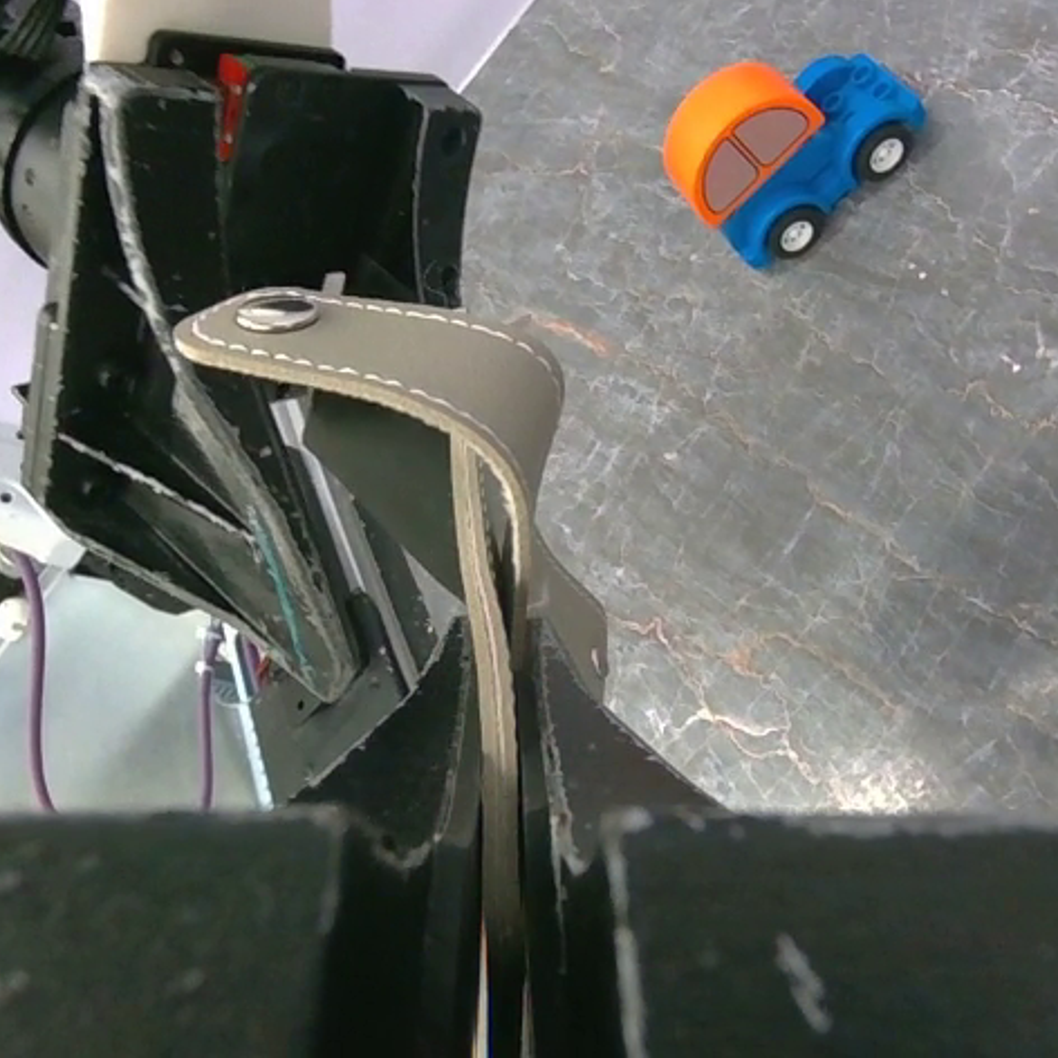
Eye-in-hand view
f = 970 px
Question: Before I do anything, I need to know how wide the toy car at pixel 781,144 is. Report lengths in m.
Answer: ~0.103 m

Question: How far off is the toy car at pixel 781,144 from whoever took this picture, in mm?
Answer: ~405 mm

